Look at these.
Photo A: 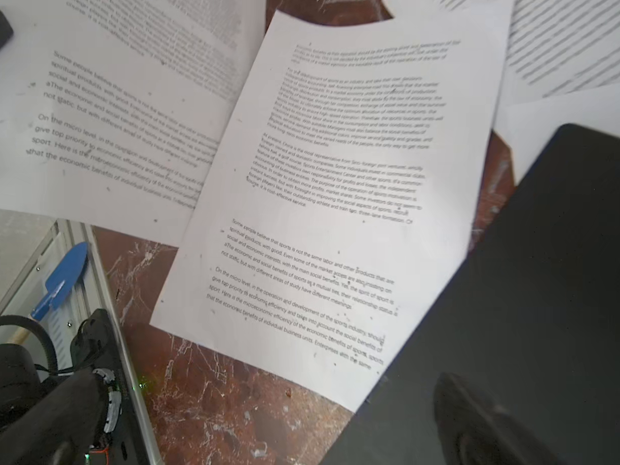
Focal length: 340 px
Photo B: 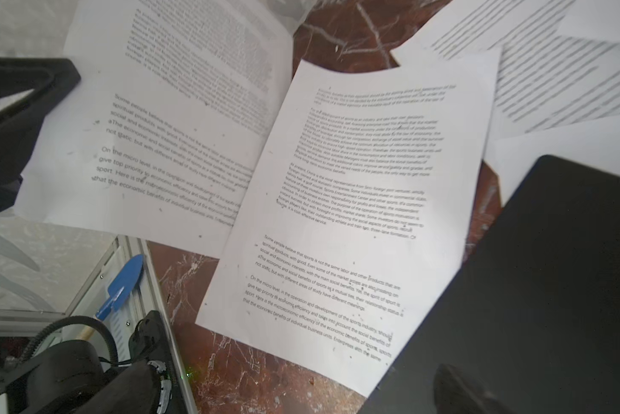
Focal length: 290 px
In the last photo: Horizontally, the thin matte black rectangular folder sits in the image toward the right.
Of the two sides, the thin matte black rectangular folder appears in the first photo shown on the right.
